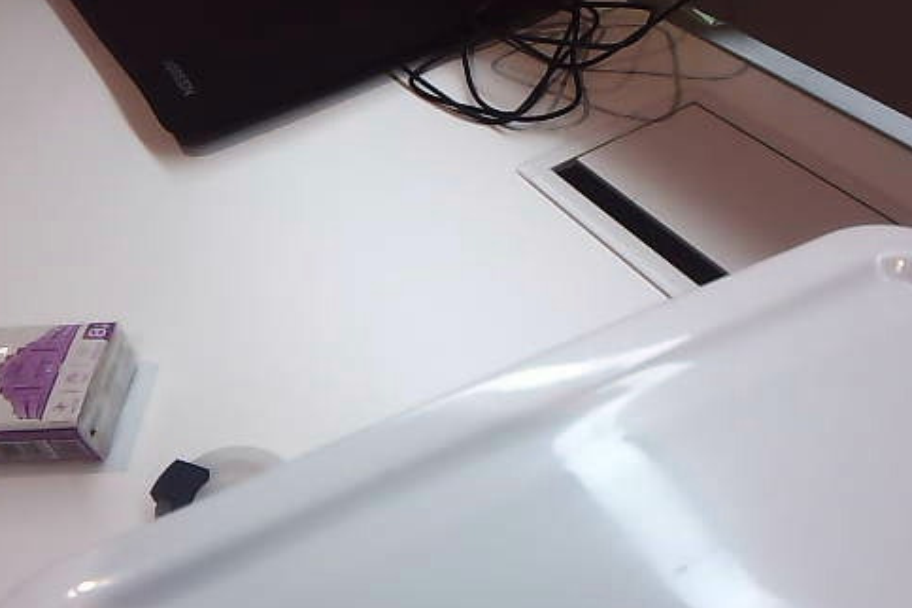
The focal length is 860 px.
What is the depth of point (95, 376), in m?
0.334
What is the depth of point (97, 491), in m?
0.329
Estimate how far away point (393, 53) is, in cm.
50.6
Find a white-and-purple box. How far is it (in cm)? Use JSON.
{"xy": [21, 393], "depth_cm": 32.8}
